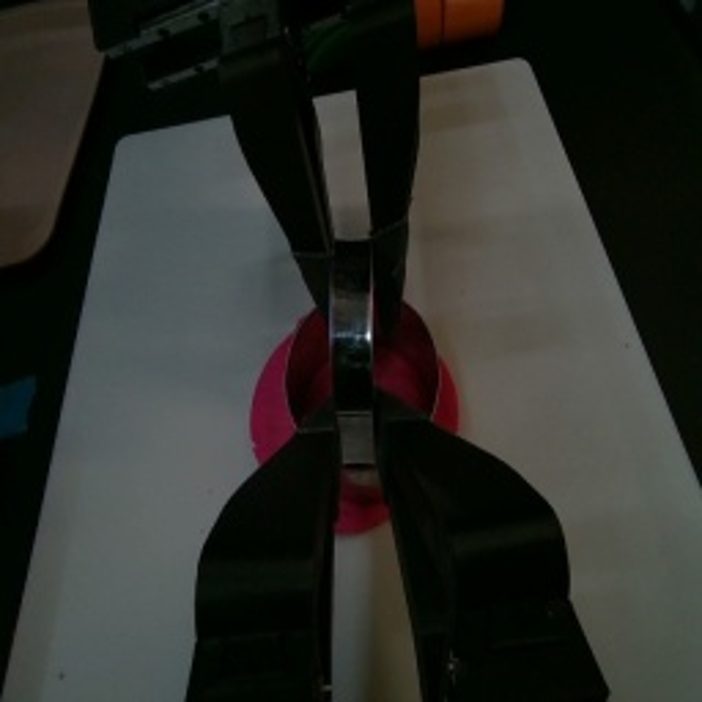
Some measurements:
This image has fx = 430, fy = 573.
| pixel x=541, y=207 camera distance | 21.5 centimetres. |
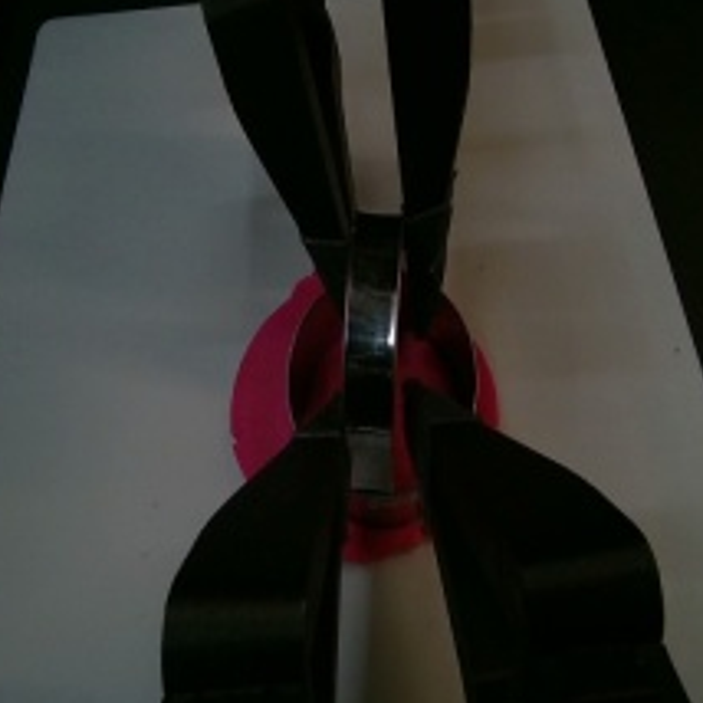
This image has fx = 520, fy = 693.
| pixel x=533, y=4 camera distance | 22.0 centimetres. |
